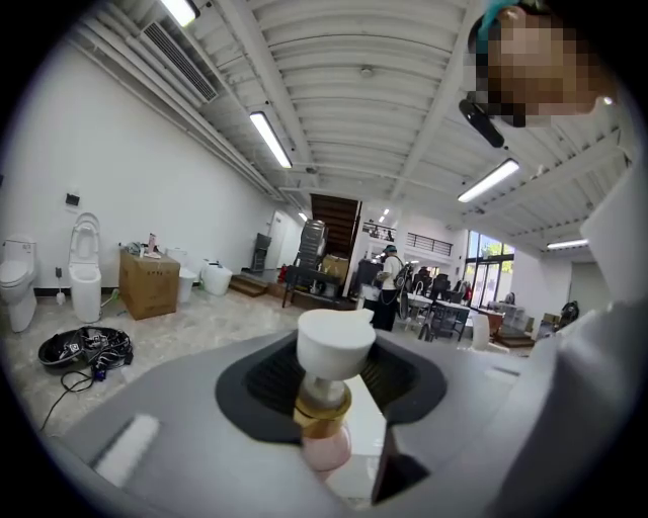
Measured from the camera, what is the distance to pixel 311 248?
3485 millimetres

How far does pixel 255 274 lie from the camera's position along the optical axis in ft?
12.54

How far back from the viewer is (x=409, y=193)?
2861 millimetres

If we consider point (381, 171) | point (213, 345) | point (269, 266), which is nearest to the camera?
point (213, 345)

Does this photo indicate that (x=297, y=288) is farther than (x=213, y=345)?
Yes

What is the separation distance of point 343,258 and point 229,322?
2.98m

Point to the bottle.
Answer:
[324, 399]

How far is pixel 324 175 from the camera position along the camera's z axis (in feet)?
10.08

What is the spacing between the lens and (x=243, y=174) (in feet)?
8.86

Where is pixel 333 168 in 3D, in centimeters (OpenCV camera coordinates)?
(10.9, -176.7, 273.4)

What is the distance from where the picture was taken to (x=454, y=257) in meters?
5.33

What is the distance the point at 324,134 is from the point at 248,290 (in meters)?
3.12

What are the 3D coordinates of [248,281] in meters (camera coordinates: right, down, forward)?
(-1.811, 0.537, 3.222)

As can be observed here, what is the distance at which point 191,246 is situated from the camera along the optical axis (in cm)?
213.0

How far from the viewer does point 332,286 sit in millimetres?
3276

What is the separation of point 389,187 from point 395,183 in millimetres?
221

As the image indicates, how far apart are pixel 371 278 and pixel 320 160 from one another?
2.61 meters

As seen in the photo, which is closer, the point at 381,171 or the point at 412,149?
the point at 412,149
